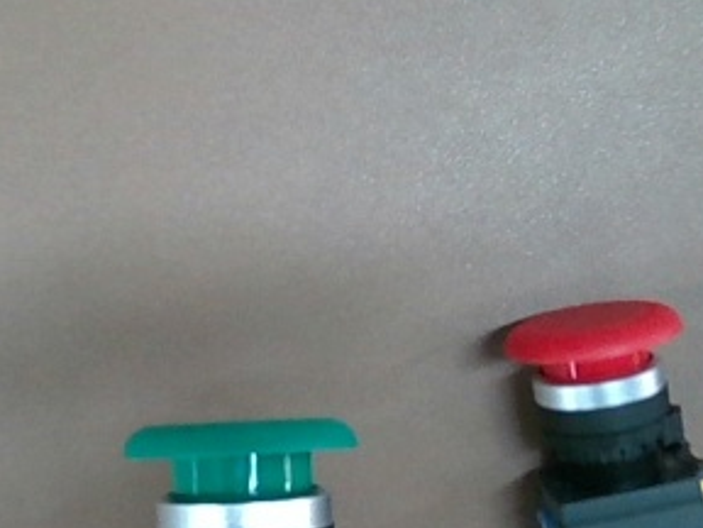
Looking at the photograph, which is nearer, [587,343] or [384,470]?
[587,343]

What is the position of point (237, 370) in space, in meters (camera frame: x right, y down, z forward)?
(-0.028, 0.026, 0.232)

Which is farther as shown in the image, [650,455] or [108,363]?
[108,363]

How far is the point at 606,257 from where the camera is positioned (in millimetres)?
232

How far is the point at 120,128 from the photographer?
0.229 meters

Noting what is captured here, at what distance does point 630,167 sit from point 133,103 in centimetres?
11.9

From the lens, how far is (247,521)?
0.457 feet

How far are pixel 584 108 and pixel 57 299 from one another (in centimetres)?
13.4

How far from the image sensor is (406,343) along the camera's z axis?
0.232 meters

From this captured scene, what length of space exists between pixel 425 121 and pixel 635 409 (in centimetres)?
8.2

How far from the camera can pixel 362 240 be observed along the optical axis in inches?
9.09

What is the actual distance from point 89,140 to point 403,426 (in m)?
0.103

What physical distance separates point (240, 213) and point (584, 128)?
84mm

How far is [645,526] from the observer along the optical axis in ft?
0.675

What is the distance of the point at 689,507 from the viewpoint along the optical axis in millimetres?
206

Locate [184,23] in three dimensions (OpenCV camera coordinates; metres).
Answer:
(-0.039, -0.056, 0.228)

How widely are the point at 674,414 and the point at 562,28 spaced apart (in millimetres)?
92

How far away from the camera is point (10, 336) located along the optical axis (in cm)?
23.1

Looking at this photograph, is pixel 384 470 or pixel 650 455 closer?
pixel 650 455

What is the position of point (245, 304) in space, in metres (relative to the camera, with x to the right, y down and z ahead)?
(-0.026, 0.010, 0.231)

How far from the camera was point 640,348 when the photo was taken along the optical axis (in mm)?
204
